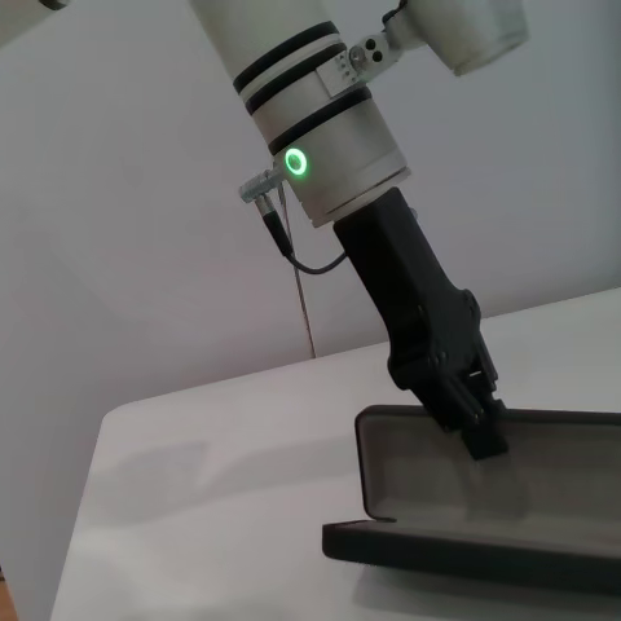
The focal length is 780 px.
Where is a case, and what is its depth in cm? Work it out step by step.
Location: (569, 511)
Edges: (494, 580), (510, 411)
Size in pixels = √((510 - 494)² + (580 - 411)²) = 170 px
Real size ≈ 8.7 cm
Depth = focal length · real size / size in pixels = 780 · 8.7 / 170 = 39.9 cm
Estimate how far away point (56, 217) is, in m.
0.75
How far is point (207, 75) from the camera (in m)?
0.72
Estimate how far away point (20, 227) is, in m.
0.75
